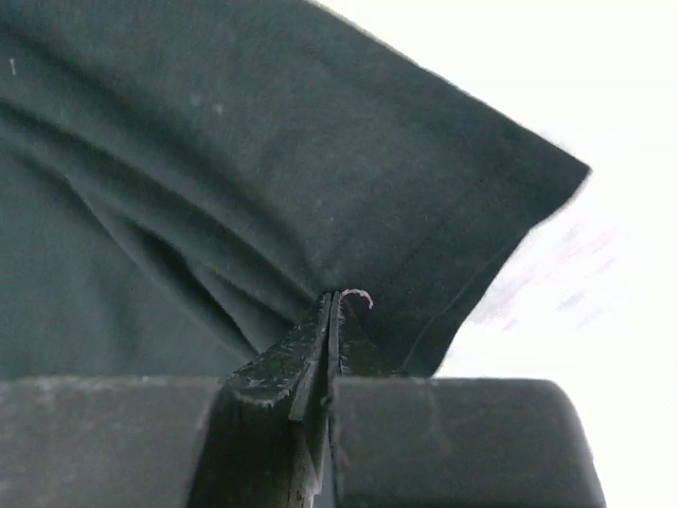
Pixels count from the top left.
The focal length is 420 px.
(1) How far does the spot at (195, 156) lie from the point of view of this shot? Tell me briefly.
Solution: It's roughly 0.138 m from the lens.
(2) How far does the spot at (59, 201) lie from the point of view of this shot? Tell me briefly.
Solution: It's roughly 0.158 m from the lens.
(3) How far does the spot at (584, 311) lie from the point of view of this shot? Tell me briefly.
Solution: It's roughly 0.148 m from the lens.
